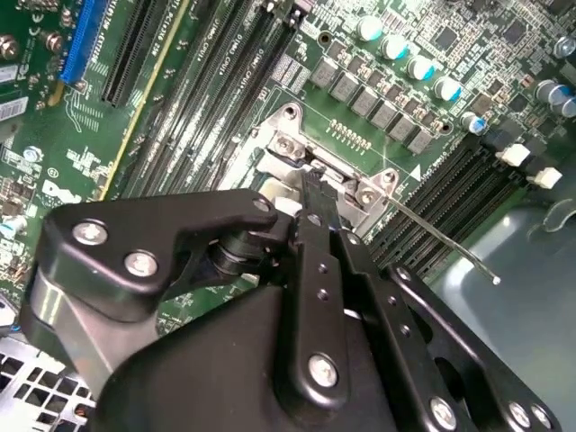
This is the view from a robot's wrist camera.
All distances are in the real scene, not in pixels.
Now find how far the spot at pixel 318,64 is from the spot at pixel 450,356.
116mm
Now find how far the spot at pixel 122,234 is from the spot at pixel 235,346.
33mm
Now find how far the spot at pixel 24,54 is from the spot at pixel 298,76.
96mm
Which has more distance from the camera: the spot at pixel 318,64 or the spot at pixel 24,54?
the spot at pixel 318,64
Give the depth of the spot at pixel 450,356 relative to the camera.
102mm
